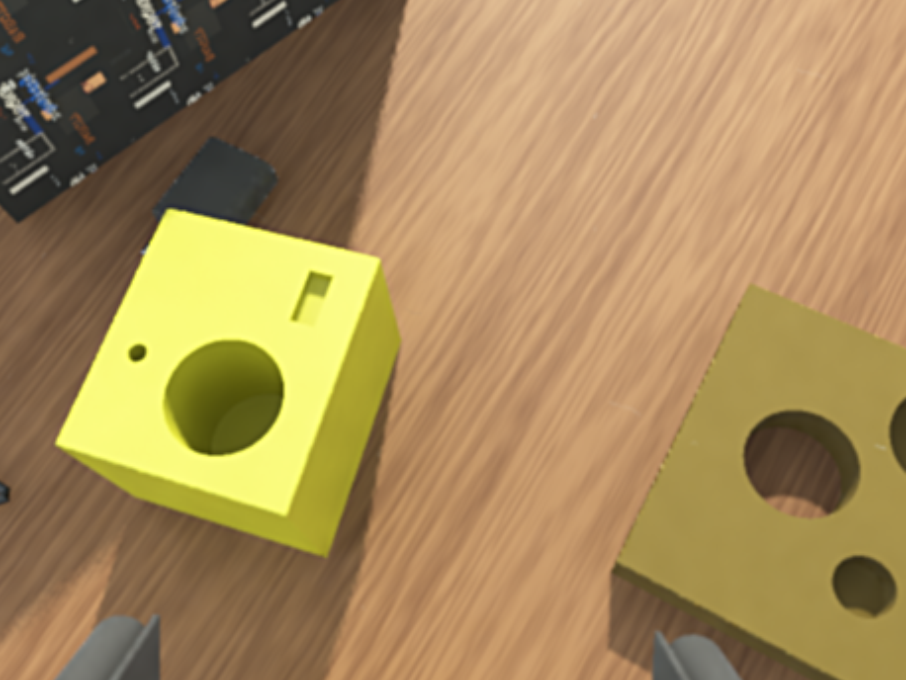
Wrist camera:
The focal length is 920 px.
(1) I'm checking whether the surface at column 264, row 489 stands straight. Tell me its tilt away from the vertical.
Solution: 90°
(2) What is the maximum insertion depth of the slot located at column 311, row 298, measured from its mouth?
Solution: 5 millimetres
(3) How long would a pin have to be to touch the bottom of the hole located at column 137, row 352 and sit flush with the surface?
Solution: 8 millimetres
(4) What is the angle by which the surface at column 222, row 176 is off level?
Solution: 0°
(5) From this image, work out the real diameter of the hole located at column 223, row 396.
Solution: 38 millimetres
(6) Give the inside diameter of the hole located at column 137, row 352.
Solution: 7 millimetres
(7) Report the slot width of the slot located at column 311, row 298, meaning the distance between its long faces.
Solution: 9 millimetres
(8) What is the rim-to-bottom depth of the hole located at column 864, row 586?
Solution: 11 millimetres
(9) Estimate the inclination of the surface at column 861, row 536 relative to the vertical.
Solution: 90°
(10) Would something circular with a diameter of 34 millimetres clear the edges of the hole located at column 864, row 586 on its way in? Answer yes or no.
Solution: no
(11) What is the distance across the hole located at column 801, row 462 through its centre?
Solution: 37 millimetres
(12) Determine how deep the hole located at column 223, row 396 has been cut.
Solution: 52 millimetres
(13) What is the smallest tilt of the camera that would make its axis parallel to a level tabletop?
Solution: 67°
